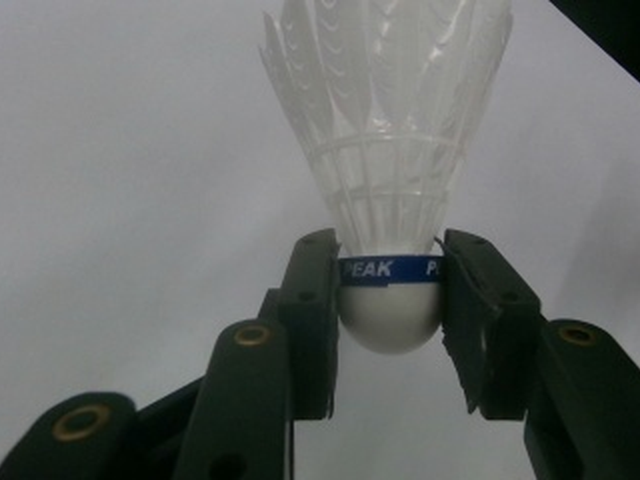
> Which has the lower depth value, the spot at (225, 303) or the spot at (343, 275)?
The spot at (343, 275) sits closer.
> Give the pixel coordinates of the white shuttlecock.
(389, 129)
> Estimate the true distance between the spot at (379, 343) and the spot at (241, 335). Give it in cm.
Approximately 2.9 cm.
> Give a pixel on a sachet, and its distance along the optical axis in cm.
This photo doesn't show any sachet.
